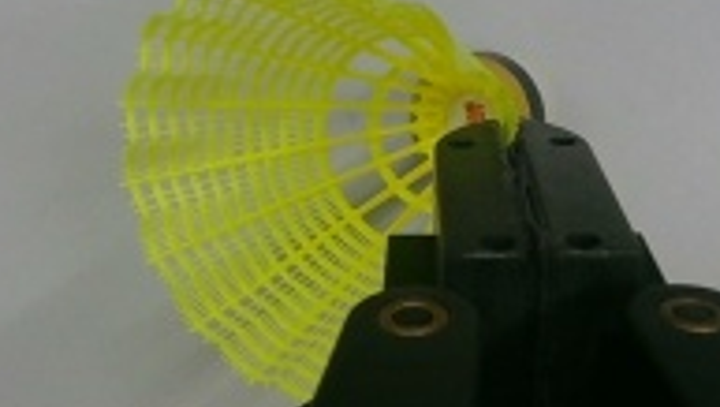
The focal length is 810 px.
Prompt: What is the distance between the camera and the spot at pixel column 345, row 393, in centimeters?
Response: The depth is 6.9 cm.

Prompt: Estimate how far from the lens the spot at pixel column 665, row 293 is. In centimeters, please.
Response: 8.0 cm.

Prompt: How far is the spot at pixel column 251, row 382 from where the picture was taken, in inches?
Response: It's about 6.5 in away.

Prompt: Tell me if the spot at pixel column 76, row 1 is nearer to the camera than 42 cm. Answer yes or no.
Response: Yes

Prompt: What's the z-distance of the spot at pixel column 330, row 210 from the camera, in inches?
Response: It's about 6.5 in away.

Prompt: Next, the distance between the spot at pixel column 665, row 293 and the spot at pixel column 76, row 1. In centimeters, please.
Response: About 14.8 cm apart.

